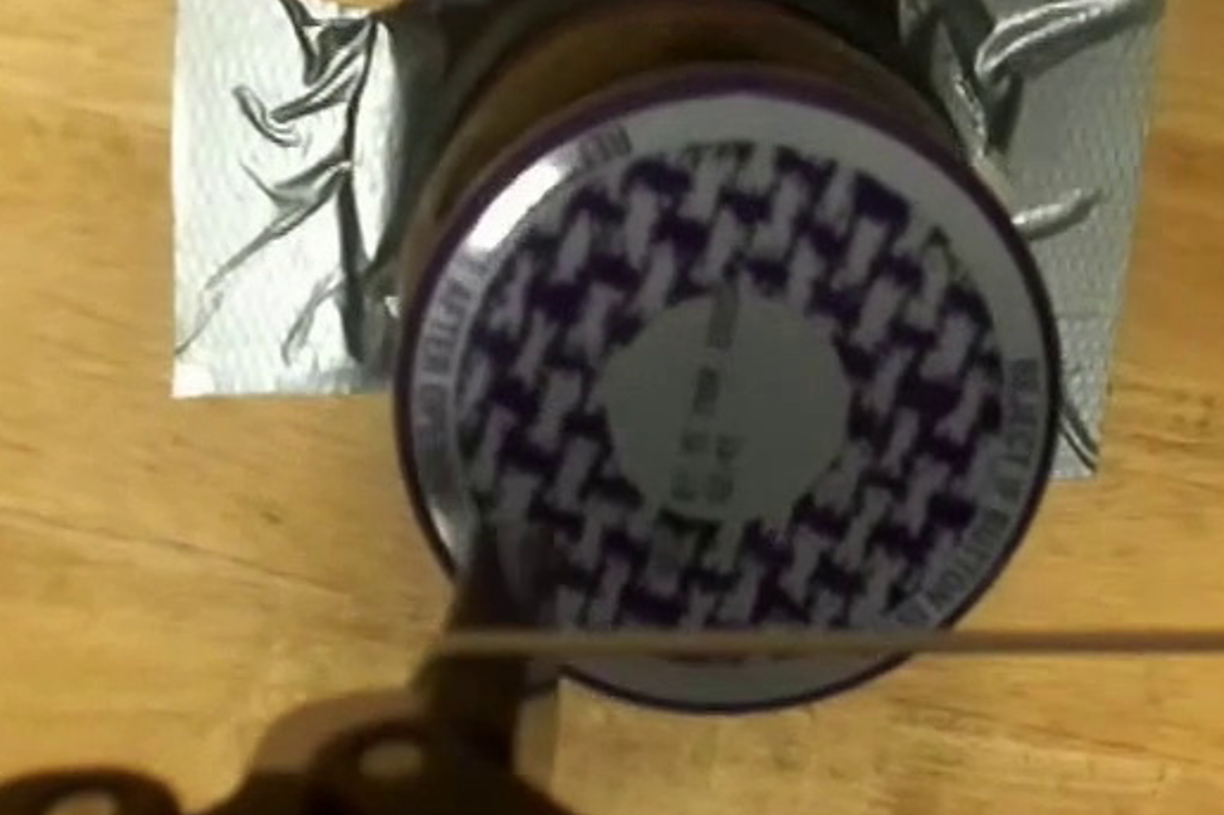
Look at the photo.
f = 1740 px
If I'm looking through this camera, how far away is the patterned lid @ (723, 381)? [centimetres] 17.0 centimetres.
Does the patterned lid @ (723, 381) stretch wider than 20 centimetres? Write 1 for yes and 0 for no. 0
